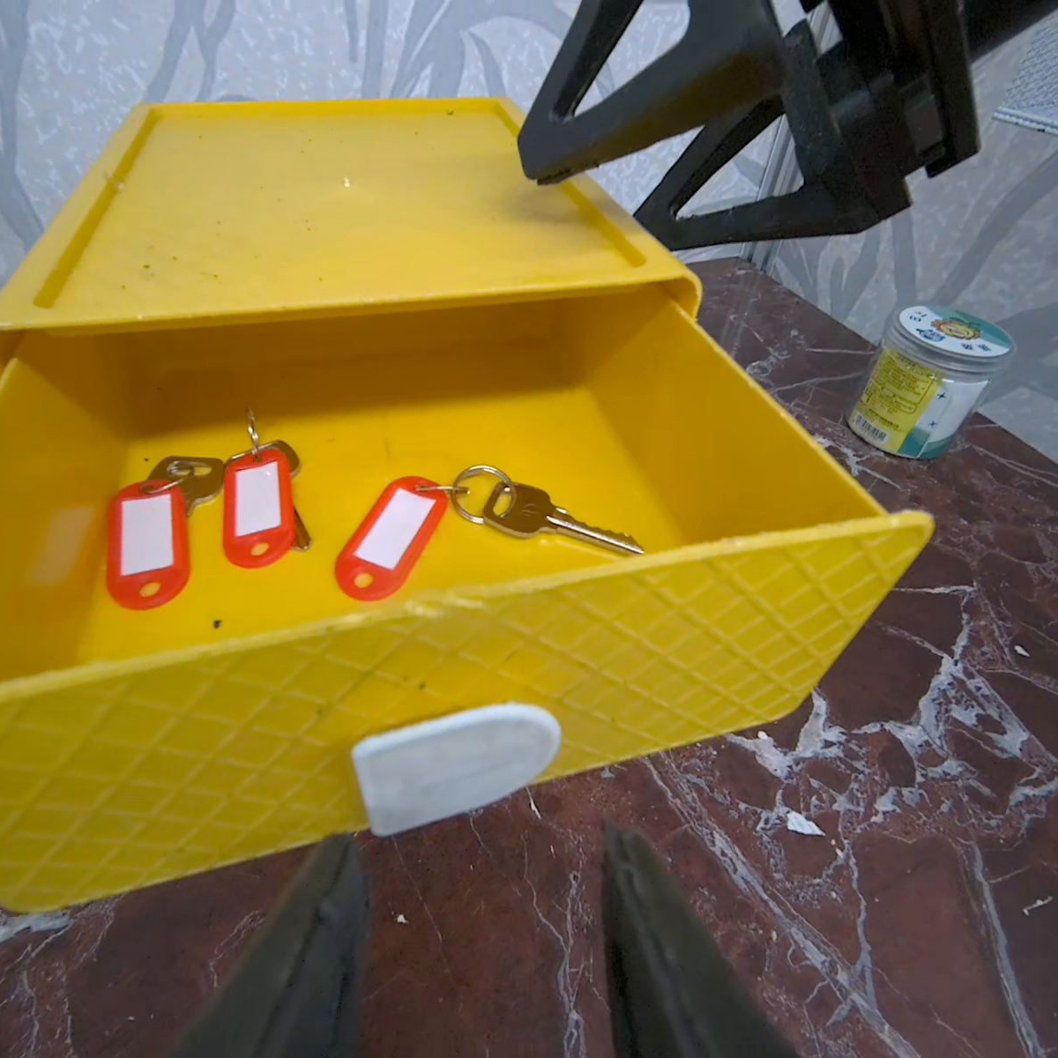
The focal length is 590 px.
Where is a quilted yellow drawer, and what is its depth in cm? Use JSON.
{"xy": [188, 732], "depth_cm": 9.7}
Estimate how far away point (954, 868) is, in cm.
27.8
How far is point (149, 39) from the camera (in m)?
0.472
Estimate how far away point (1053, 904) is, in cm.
26.9
